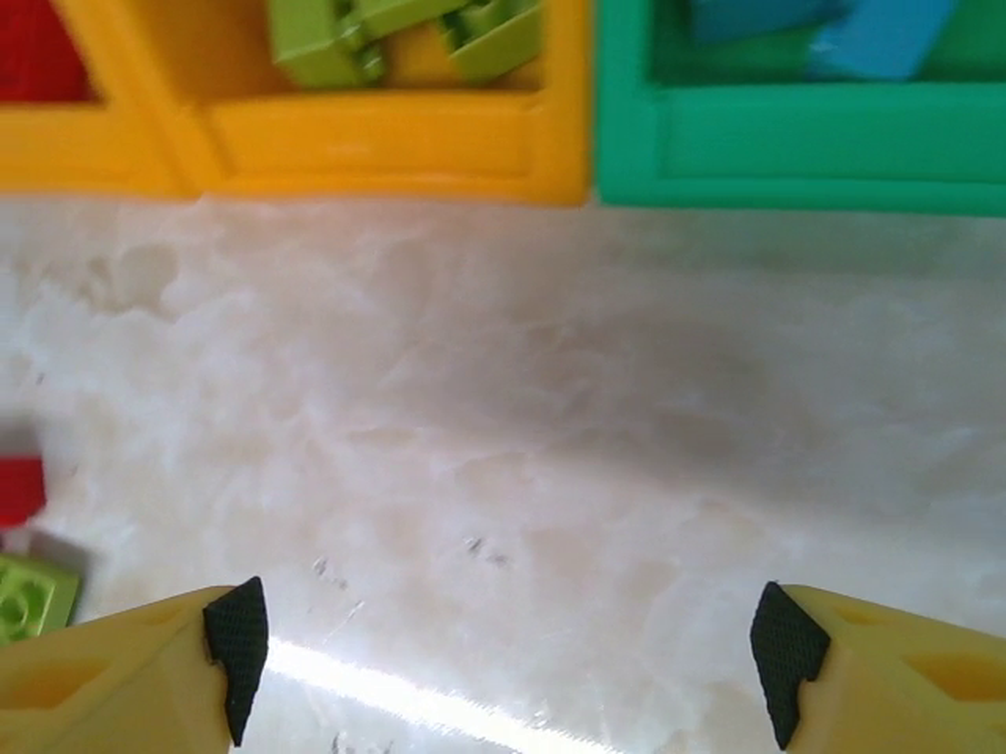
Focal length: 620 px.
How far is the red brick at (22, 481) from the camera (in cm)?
21.6
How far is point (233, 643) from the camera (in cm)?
8.5
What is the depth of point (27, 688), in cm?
6.8
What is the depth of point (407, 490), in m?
0.194
